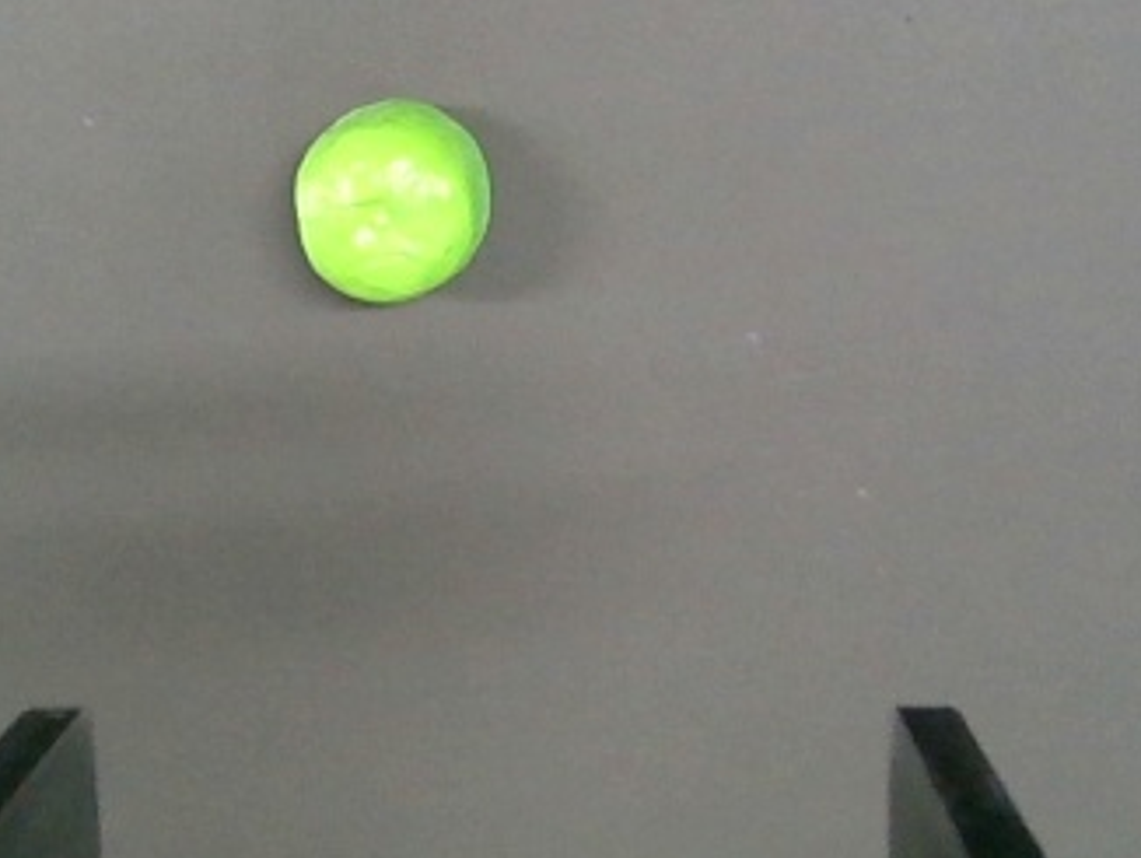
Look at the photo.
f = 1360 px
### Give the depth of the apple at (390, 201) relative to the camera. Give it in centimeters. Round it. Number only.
50

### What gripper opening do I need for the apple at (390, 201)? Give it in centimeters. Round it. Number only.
8

